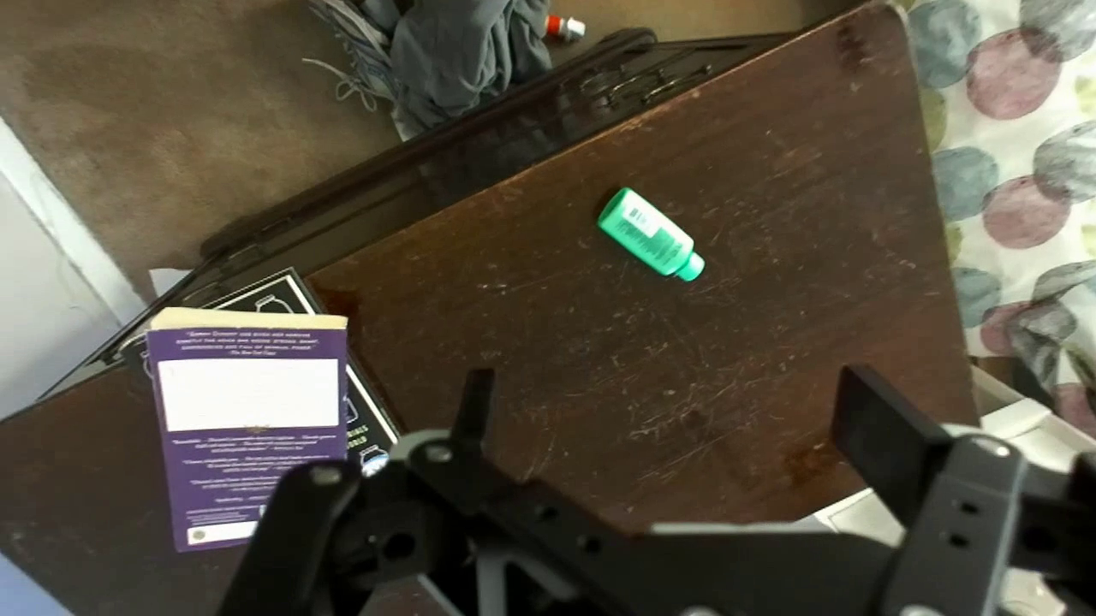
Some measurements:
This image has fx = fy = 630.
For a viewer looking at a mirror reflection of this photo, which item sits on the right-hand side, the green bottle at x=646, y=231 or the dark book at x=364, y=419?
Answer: the dark book
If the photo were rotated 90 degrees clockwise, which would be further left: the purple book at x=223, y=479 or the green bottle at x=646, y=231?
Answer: the purple book
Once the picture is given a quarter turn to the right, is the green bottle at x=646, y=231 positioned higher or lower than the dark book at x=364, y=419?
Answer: lower
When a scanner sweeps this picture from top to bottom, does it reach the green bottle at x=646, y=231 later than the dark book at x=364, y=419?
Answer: no
